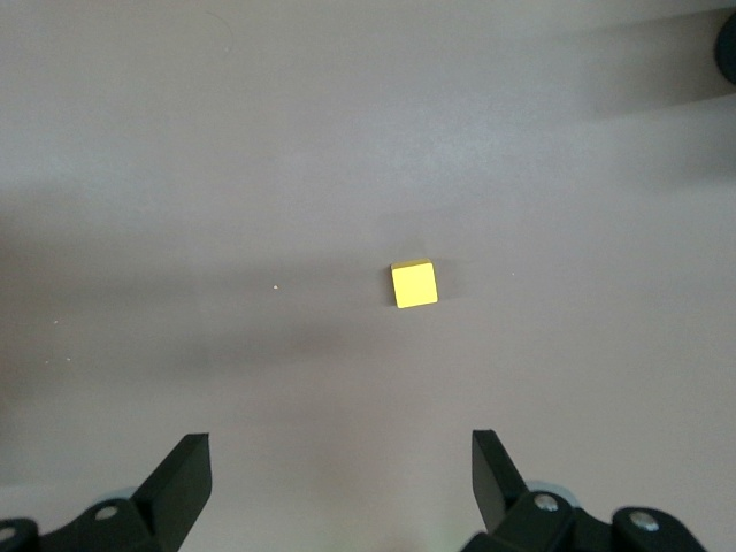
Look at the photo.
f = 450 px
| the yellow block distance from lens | 0.543 m |
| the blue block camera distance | no blue block in this image |
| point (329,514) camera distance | 0.655 m |
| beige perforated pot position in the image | no beige perforated pot visible |
